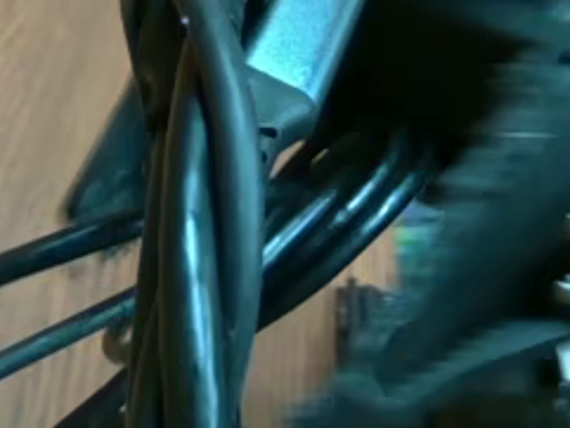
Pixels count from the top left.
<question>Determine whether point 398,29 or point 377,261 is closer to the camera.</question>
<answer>point 398,29</answer>
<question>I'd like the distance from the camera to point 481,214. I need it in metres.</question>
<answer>0.131</answer>
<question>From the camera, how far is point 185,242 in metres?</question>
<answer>0.080</answer>
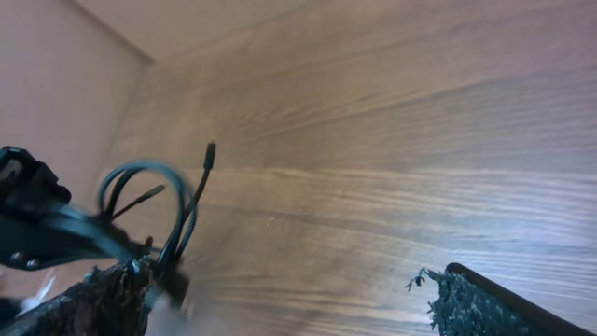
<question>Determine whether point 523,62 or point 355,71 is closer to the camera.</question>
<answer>point 523,62</answer>
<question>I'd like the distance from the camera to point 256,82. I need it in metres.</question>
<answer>0.630</answer>
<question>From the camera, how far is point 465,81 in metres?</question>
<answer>0.384</answer>
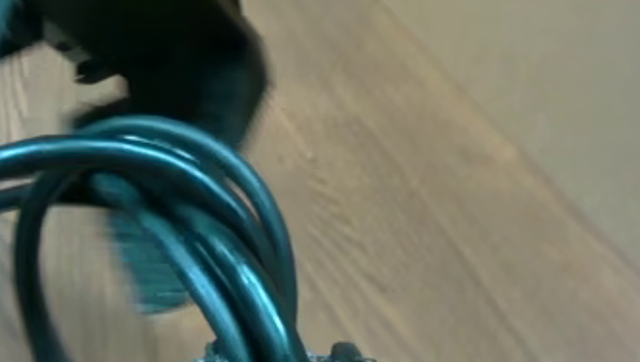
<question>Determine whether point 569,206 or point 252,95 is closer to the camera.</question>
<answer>point 252,95</answer>
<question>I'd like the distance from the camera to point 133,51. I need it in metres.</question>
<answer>0.171</answer>
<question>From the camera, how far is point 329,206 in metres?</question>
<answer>0.604</answer>
